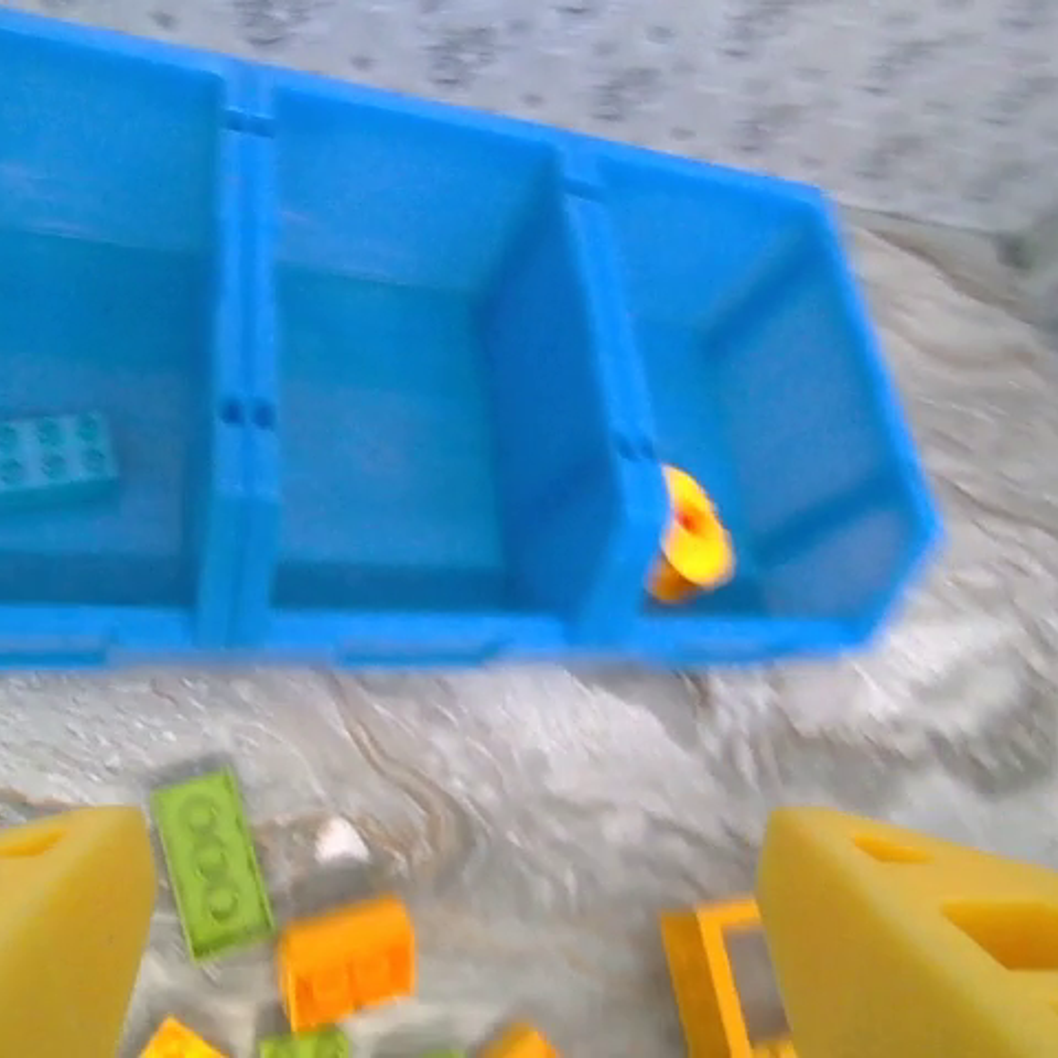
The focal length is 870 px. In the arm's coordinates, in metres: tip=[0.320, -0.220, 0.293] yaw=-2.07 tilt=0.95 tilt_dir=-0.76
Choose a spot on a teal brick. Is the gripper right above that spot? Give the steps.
Teal brick: pixel (27, 461)
Where the gripper would land: (213, 927)
Error right in the picture: about -0.096 m
Error up in the picture: about 0.172 m
Picture right, in the arm's axes = (cos(yaw), sin(yaw)) = (cos(-2.07), sin(-2.07)) = (-0.479, -0.878)
Picture up, in the arm's axes = (-sin(yaw), cos(yaw)) = (0.878, -0.479)
Move = error right * picture right + error up * picture up = -0.096 * (-0.479, -0.878) + 0.172 * (0.878, -0.479) = (0.197, 0.002) m
Goal = tip + move = (0.320, -0.220) + (0.197, 0.002) = (0.517, -0.218) m
Distance to move = sqrt(0.197^2 + 0.002^2) = 0.197 m
Lined up (within 0.02 m)? 0.197 >= 0.02, so no
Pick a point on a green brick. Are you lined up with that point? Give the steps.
Green brick: pixel (214, 856)
Where the gripper would land: (213, 927)
Error right in the picture: about -0.002 m
Error up in the picture: about 0.025 m
Picture right, in the arm's axes = (cos(yaw), sin(yaw)) = (cos(-2.07), sin(-2.07)) = (-0.479, -0.878)
Picture up, in the arm's axes = (-sin(yaw), cos(yaw)) = (0.878, -0.479)
Move = error right * picture right + error up * picture up = -0.002 * (-0.479, -0.878) + 0.025 * (0.878, -0.479) = (0.023, -0.010) m
Goal = tip + move = (0.320, -0.220) + (0.023, -0.010) = (0.343, -0.230) m
Distance to move = sqrt(0.023^2 + (-0.010)^2) = 0.025 m
Lined up (within 0.02 m)? 0.025 >= 0.02, so no
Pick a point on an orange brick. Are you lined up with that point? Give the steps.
Orange brick: pixel (347, 959)
Where the gripper would land: (213, 927)
Error right in the picture: about 0.046 m
Error up in the picture: about -0.010 m
Picture right, in the arm's axes = (cos(yaw), sin(yaw)) = (cos(-2.07), sin(-2.07)) = (-0.479, -0.878)
Picture up, in the arm's axes = (-sin(yaw), cos(yaw)) = (0.878, -0.479)
Move = error right * picture right + error up * picture up = 0.046 * (-0.479, -0.878) + (-0.010) * (0.878, -0.479) = (-0.031, -0.036) m
Goal = tip + move = (0.320, -0.220) + (-0.031, -0.036) = (0.289, -0.256) m
Distance to move = sqrt((-0.031)^2 + (-0.036)^2) = 0.048 m
Lined up (within 0.02 m)? 0.048 >= 0.02, so no
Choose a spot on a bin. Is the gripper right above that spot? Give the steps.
Bin: pixel (236, 397)
Where the gripper would land: (213, 927)
Error right in the picture: about -0.021 m (measured parallel to the ground, though from here the point appears right of the landing spot)
Error up in the picture: about 0.162 m
Picture right, in the arm's axes = (cos(yaw), sin(yaw)) = (cos(-2.07), sin(-2.07)) = (-0.479, -0.878)
Picture up, in the arm's axes = (-sin(yaw), cos(yaw)) = (0.878, -0.479)
Move = error right * picture right + error up * picture up = -0.021 * (-0.479, -0.878) + 0.162 * (0.878, -0.479) = (0.152, -0.059) m
Goal = tip + move = (0.320, -0.220) + (0.152, -0.059) = (0.472, -0.279) m
Distance to move = sqrt(0.152^2 + (-0.059)^2) = 0.163 m
Lined up (within 0.02 m)? 0.163 >= 0.02, so no
